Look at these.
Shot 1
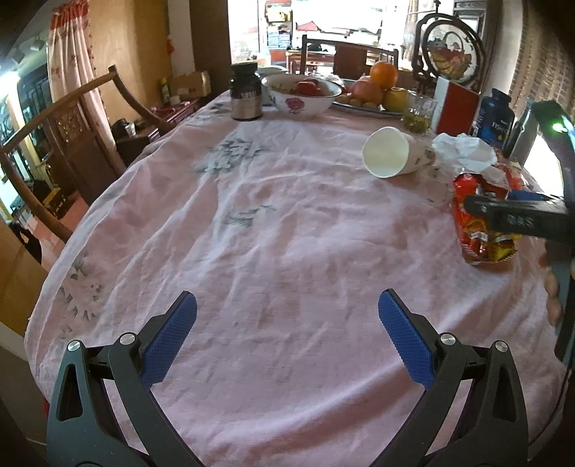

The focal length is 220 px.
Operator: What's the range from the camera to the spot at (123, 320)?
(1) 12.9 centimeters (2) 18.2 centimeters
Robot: (1) 12.9 centimeters
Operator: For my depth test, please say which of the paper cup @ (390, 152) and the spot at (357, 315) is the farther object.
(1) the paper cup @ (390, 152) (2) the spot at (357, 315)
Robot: (1) the paper cup @ (390, 152)
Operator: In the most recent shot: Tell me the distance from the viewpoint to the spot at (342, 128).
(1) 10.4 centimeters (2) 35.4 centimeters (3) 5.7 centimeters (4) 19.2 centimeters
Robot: (2) 35.4 centimeters
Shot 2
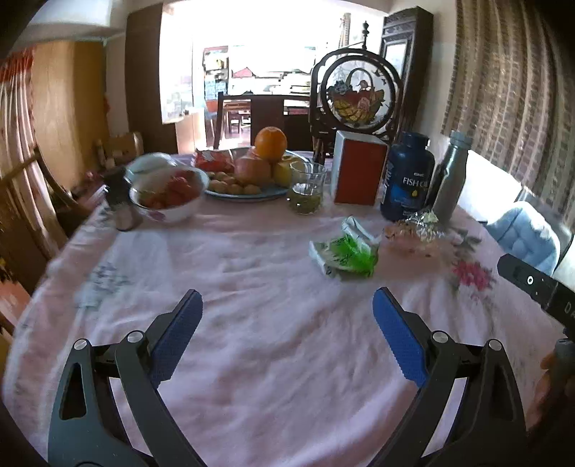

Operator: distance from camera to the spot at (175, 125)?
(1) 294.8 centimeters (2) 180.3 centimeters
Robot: (2) 180.3 centimeters
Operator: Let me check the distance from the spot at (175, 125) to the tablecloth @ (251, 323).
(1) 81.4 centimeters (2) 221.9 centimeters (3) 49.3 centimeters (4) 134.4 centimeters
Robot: (2) 221.9 centimeters
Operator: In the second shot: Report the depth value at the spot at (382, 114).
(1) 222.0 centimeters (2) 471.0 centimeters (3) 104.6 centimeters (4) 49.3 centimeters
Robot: (4) 49.3 centimeters
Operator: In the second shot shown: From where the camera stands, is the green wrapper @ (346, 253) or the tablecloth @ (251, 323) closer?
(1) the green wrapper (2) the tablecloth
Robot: (2) the tablecloth
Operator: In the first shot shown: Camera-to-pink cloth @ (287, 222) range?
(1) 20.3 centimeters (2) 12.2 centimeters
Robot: (1) 20.3 centimeters
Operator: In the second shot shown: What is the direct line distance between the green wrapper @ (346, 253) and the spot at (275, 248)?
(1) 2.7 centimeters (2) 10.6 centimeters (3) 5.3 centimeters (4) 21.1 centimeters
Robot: (2) 10.6 centimeters
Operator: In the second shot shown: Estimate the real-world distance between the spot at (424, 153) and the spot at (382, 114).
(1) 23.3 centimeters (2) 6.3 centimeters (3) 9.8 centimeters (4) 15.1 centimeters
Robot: (1) 23.3 centimeters
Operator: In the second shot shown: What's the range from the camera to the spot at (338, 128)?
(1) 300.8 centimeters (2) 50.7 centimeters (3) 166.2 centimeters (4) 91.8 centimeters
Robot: (2) 50.7 centimeters
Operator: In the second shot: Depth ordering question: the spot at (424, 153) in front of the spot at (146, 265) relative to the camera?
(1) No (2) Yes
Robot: (1) No
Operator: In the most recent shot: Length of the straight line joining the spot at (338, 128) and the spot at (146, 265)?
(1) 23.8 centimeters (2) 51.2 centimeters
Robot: (2) 51.2 centimeters
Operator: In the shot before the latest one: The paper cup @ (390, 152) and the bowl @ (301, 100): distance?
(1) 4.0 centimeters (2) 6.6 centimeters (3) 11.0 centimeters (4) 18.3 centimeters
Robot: (4) 18.3 centimeters
